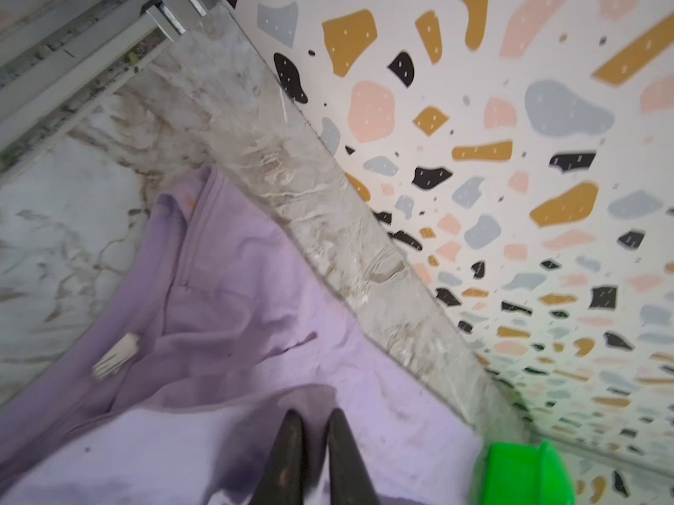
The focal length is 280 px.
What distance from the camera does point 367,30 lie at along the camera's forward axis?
236mm

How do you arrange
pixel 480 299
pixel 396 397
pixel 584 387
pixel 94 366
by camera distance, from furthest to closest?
pixel 584 387, pixel 480 299, pixel 396 397, pixel 94 366

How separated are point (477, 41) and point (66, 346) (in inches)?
13.10

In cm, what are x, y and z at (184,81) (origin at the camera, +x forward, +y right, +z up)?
(21.8, -11.9, 12.4)

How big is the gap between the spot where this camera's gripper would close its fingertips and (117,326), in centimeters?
16.2

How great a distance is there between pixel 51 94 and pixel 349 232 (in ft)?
0.872

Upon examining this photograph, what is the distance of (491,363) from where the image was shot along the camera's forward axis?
644 millimetres

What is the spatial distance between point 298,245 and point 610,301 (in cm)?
38.4

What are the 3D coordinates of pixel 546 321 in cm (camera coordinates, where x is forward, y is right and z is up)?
(45.2, 31.6, -9.9)

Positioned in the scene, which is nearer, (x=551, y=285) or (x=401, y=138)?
(x=401, y=138)

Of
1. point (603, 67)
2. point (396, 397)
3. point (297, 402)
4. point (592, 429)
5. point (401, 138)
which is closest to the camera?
point (297, 402)

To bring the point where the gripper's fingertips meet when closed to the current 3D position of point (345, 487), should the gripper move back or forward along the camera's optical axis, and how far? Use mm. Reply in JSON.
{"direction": "back", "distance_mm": 31}

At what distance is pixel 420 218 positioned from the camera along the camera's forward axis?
0.383m

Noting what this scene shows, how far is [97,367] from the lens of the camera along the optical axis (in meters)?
0.167

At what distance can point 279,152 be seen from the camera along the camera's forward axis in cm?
27.6

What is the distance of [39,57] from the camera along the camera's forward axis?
0.590 ft

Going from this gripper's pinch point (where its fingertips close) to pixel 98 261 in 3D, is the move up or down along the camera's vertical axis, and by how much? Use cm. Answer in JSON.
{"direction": "up", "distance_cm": 4.9}

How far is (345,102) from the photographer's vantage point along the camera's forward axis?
0.293 m

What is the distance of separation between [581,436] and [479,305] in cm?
60.3

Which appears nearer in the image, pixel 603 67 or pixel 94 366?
pixel 94 366

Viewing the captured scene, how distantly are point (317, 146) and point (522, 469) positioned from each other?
0.676 m

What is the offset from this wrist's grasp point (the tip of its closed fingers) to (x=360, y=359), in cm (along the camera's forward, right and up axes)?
(24.4, 3.5, -6.5)

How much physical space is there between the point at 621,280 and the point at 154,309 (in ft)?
1.527

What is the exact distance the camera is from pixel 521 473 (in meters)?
0.558

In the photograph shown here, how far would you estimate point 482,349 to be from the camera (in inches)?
24.18

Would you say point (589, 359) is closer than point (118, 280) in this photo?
No

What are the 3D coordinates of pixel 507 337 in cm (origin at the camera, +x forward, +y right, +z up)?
(53.4, 30.7, -14.5)
